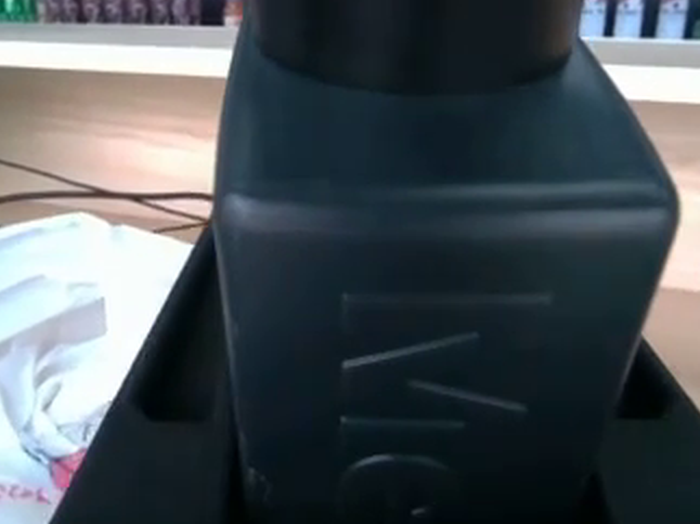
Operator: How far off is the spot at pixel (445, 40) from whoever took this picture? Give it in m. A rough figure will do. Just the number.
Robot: 0.06
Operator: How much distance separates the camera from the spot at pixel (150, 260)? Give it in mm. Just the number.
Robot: 387
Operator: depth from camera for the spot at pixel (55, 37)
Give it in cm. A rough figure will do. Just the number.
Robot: 53
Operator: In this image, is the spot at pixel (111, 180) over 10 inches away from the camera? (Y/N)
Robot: Y.
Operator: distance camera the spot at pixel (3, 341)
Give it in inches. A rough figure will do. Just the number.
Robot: 17
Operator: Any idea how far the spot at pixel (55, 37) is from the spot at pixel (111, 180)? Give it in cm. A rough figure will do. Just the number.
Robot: 16
